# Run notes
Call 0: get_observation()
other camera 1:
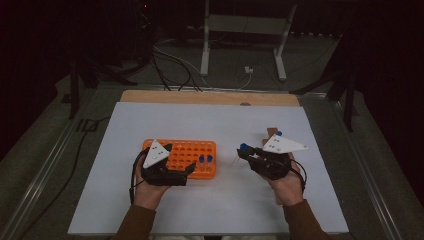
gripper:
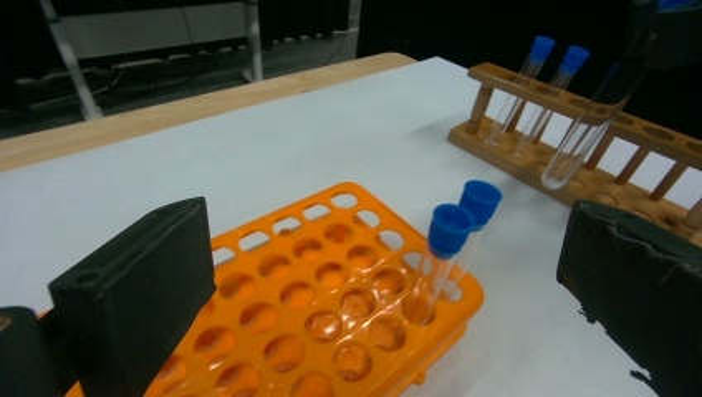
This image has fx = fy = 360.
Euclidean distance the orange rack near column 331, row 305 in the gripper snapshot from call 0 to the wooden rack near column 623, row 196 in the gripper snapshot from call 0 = 31 cm
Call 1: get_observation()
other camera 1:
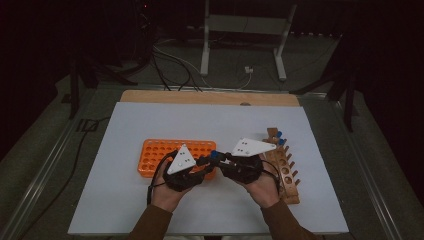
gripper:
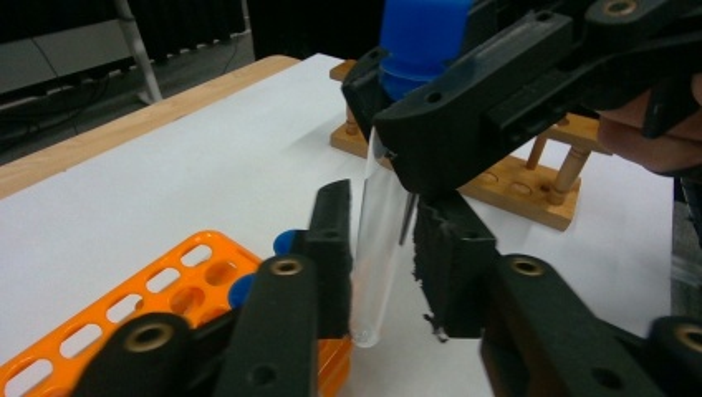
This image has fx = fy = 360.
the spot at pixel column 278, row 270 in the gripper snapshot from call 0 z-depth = 20 cm
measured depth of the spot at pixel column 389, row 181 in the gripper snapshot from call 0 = 35 cm
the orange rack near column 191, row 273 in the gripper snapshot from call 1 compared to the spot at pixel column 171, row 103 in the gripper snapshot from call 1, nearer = the orange rack near column 191, row 273 in the gripper snapshot from call 1
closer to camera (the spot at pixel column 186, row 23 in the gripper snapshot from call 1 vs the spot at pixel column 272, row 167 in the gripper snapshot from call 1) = the spot at pixel column 272, row 167 in the gripper snapshot from call 1
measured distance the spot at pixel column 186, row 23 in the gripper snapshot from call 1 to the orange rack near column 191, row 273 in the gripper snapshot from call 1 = 235 cm
